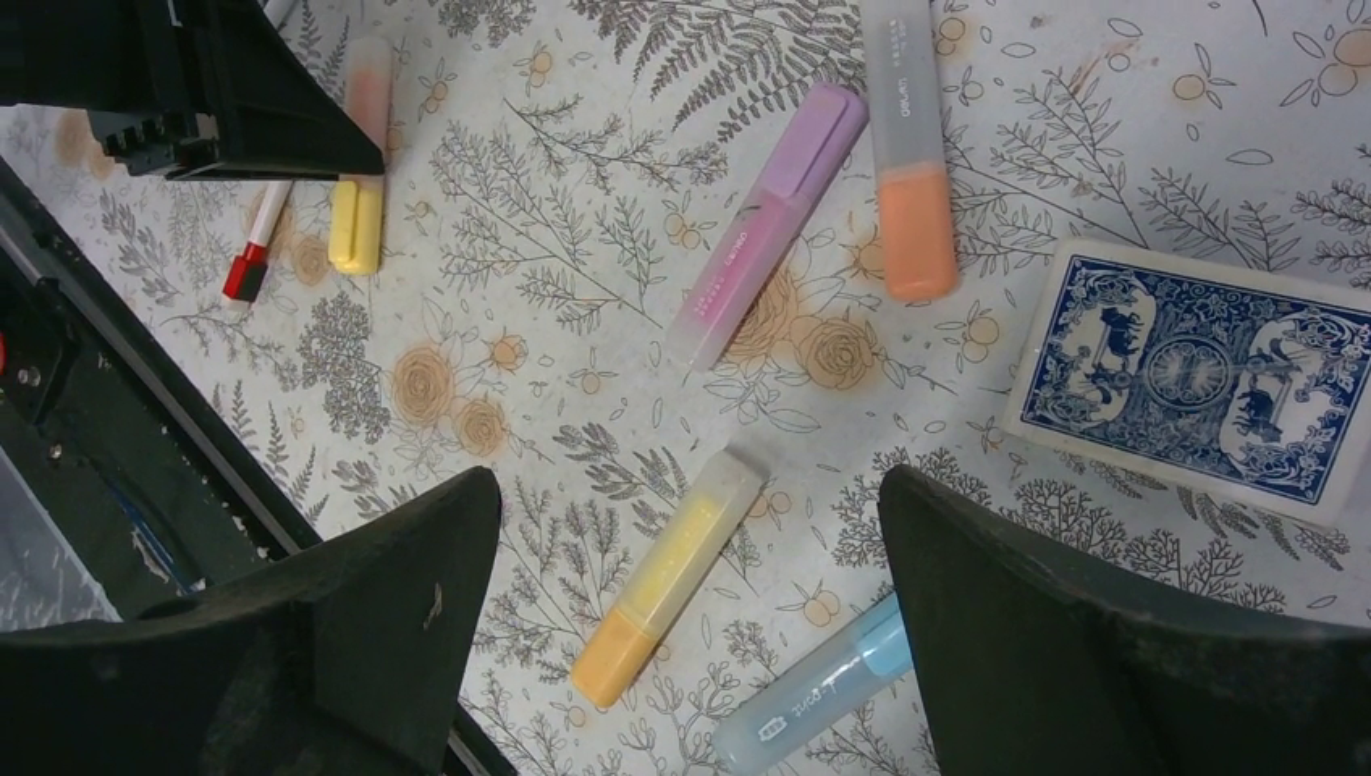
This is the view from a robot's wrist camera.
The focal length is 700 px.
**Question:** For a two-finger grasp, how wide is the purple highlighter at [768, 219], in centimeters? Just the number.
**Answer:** 2.4

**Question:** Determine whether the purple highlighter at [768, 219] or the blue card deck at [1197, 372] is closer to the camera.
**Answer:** blue card deck

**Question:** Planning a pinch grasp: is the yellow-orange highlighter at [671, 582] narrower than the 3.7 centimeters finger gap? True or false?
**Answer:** True.

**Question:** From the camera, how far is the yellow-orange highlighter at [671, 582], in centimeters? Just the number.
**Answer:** 27.7

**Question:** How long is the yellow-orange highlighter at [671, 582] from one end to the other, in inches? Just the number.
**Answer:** 4.7

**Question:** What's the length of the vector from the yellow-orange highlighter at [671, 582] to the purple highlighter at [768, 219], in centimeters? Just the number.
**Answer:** 14.6

